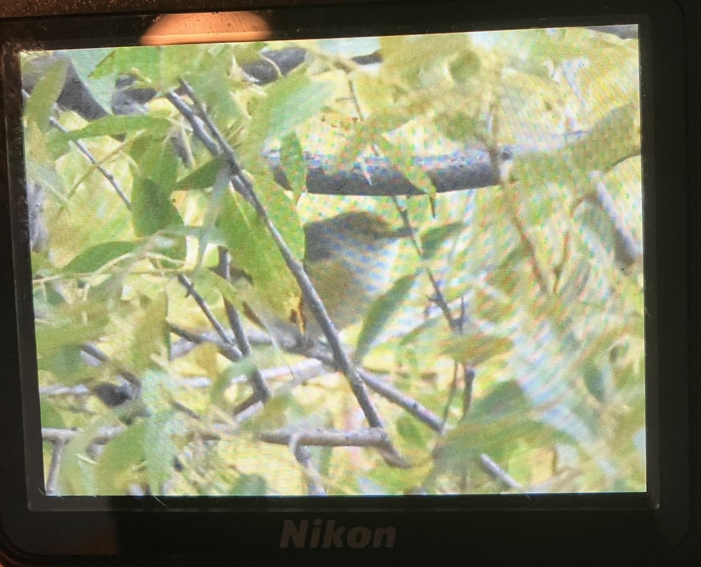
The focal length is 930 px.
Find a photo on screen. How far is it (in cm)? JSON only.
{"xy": [340, 265], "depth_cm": 9.3}
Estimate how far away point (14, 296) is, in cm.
9.5
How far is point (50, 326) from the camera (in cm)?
9.5
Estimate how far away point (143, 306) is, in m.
0.094
